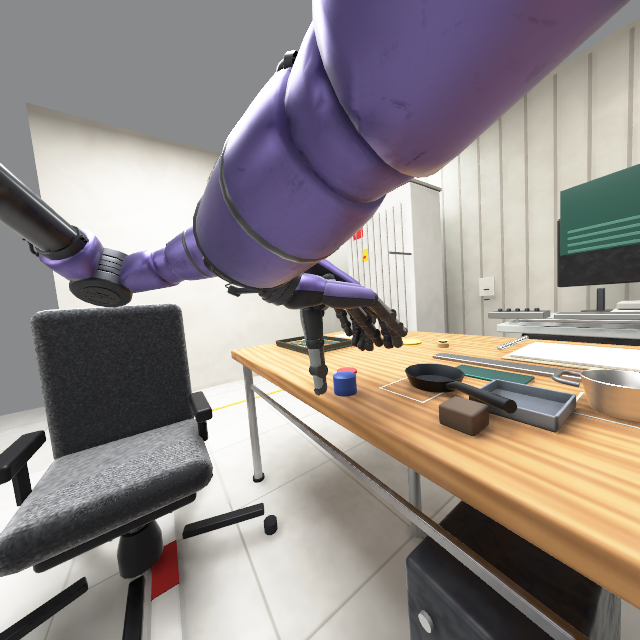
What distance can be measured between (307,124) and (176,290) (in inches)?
127.67

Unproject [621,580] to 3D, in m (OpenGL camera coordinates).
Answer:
(0.268, -0.231, -0.213)

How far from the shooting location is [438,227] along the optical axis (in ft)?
8.869

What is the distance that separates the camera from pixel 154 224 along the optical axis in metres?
2.731

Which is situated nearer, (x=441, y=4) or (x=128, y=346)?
(x=441, y=4)

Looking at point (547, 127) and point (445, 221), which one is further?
point (445, 221)

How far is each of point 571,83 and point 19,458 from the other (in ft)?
14.282

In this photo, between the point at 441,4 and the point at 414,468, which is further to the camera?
the point at 414,468

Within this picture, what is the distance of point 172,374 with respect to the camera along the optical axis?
1126 mm

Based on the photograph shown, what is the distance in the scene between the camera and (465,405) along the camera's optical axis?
0.422 meters

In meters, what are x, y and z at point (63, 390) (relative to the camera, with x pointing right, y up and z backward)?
(-0.993, -0.273, -0.927)

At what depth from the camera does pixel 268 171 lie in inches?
5.68

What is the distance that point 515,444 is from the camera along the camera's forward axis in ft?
1.198

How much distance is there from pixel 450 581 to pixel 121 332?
129.1 centimetres

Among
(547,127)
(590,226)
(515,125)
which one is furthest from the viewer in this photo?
(515,125)

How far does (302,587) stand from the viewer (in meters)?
0.838

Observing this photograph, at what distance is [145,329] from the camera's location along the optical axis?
1065mm

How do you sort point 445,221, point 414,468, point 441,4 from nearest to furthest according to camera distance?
point 441,4 < point 414,468 < point 445,221

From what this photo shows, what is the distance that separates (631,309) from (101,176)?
436.8cm

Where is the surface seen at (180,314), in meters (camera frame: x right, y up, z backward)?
(-0.672, 0.027, -1.155)

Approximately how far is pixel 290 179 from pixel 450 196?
3814 mm

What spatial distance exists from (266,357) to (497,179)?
3295mm

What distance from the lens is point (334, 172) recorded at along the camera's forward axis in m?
0.131
